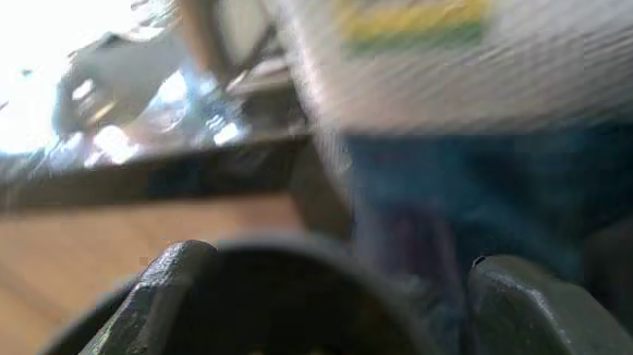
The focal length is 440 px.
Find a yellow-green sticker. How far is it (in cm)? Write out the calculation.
Position in the image: (398, 3)
Edges: (337, 3), (490, 3)
Size in pixels = 490 − 337 = 153 px
True size ≈ 7.9 cm
Distance from the camera = focal length × true size / size in pixels = 440 × 7.9 / 153 = 22.7 cm
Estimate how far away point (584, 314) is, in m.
0.068
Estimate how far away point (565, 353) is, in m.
0.064
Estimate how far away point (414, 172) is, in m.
0.336
